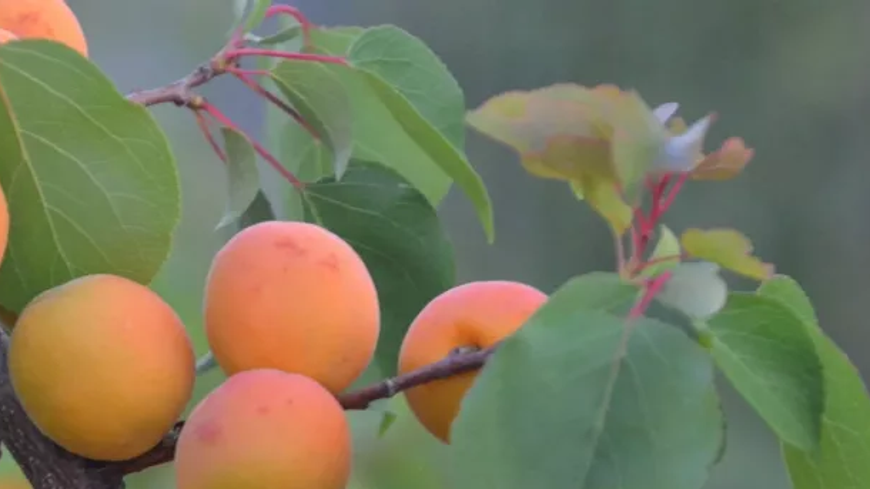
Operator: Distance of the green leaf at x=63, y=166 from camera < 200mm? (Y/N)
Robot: N
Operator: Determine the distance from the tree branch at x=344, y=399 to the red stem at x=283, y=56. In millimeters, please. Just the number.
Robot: 91
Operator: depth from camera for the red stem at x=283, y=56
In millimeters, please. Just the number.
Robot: 497
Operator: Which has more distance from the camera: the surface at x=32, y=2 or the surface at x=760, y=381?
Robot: surface at x=32, y=2
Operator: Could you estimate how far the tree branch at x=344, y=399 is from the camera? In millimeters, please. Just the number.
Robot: 460
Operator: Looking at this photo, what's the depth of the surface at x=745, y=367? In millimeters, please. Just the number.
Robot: 412
